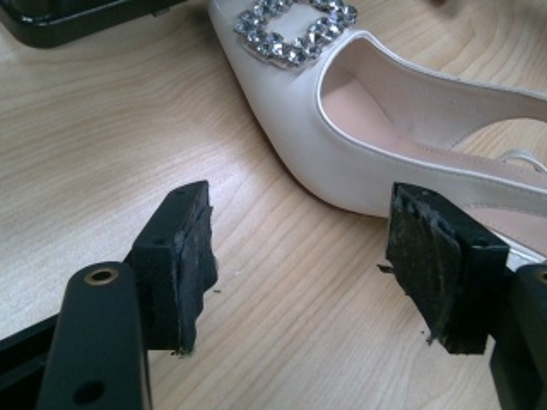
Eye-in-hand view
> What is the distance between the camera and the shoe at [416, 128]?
Depth: 20 cm.
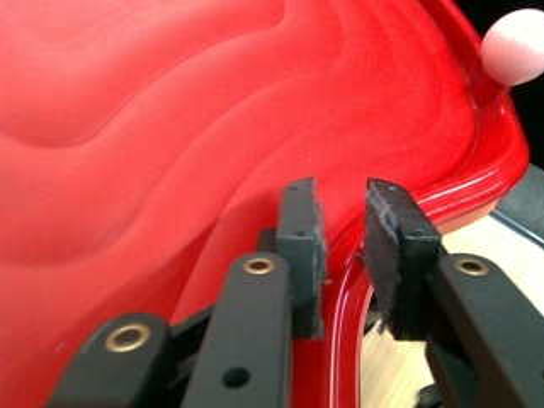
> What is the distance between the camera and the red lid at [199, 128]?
Depth: 12 cm.
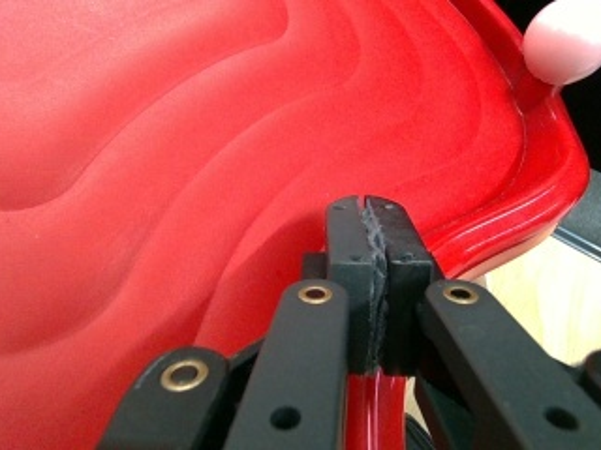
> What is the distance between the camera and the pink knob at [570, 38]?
Depth: 14 cm.
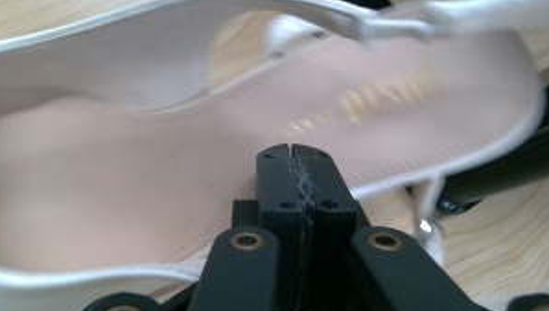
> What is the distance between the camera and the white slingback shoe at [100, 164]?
Depth: 14 cm.
